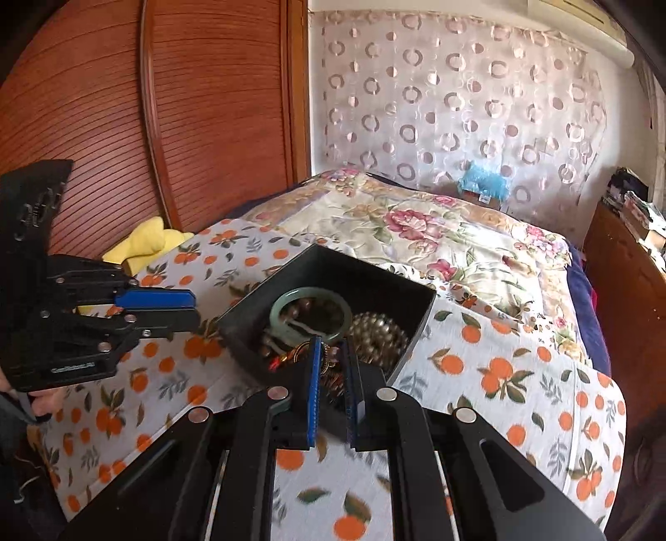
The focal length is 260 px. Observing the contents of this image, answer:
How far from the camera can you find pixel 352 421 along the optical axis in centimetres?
7.4

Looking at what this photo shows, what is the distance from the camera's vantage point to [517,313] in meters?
0.603

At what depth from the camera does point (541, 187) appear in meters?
1.295

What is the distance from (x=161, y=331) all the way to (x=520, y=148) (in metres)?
2.083

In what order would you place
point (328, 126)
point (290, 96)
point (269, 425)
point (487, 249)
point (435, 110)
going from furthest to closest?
point (328, 126)
point (435, 110)
point (290, 96)
point (487, 249)
point (269, 425)

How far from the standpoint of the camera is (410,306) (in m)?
0.212

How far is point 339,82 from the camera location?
1.642 meters

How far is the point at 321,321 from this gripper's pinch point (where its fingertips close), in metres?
0.114

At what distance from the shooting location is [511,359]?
0.199 metres

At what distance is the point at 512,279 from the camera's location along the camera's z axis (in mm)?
721

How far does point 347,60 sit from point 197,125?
1538 millimetres

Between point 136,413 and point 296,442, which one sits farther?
point 136,413

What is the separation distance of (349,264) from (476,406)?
6.77 inches

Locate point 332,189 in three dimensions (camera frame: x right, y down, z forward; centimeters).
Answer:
(0.6, -45.2, 121.8)

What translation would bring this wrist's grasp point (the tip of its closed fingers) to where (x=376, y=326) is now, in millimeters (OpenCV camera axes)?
(33, -2, 64)

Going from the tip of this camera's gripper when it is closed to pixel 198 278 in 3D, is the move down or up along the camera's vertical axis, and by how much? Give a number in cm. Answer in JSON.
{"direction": "up", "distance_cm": 3.9}

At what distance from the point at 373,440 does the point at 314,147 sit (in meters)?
2.430

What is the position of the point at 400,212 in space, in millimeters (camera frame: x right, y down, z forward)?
(308, -301, 1090)

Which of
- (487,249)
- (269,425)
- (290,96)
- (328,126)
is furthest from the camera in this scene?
(328,126)

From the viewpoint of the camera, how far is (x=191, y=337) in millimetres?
237

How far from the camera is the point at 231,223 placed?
0.418 metres

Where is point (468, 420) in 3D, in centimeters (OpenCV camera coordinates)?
(4.2, 4.3, 6.2)

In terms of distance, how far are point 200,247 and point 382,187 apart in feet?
3.683

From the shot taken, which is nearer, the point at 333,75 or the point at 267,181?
the point at 267,181

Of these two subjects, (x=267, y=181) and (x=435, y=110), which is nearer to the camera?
(x=267, y=181)

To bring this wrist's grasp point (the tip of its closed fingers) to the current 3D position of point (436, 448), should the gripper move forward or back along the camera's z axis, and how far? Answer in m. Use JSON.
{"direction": "back", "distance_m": 0.063}

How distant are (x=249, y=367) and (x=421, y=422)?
15.7cm
